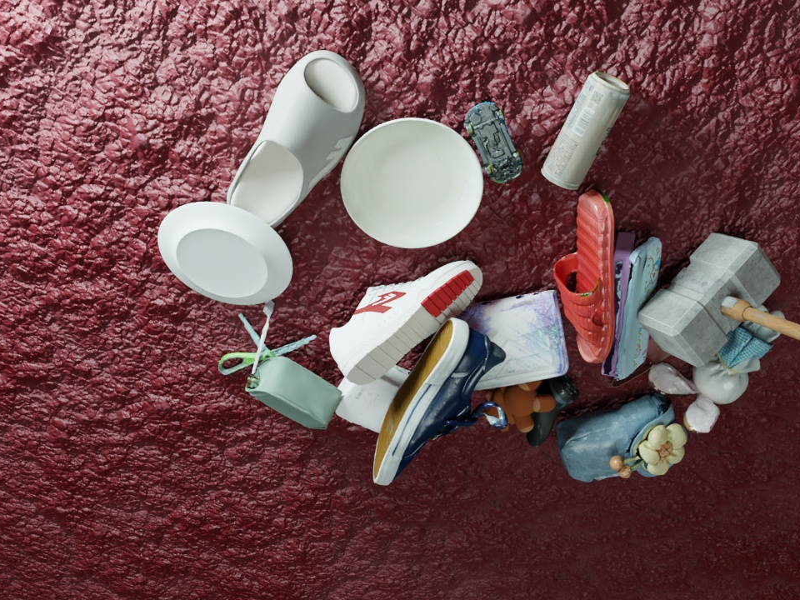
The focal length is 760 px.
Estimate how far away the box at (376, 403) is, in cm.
119.1
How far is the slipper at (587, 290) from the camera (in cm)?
102.8
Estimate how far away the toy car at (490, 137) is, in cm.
95.4
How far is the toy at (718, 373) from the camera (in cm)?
112.2
